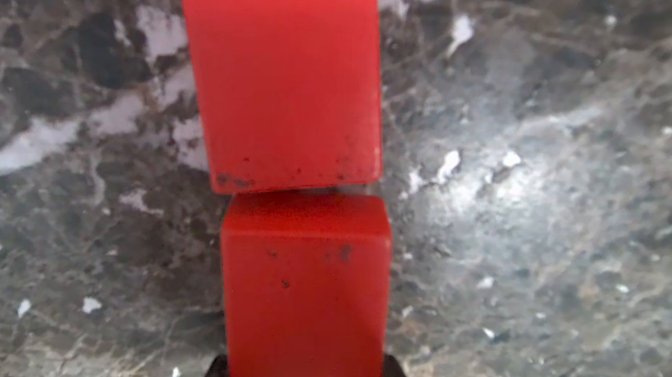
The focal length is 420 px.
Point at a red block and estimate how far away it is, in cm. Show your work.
Location: (304, 247)
Edge pixels: (228, 339), (382, 344)
Size in the image = sqrt((382 - 228)^2 + (344 - 339)^2) = 154 px
Physical size ≈ 2.9 cm
Depth = focal length * physical size / size in the image = 420 * 2.9 / 154 = 7.9 cm
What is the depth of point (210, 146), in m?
0.070
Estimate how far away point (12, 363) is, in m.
0.107
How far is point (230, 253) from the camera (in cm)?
7.4
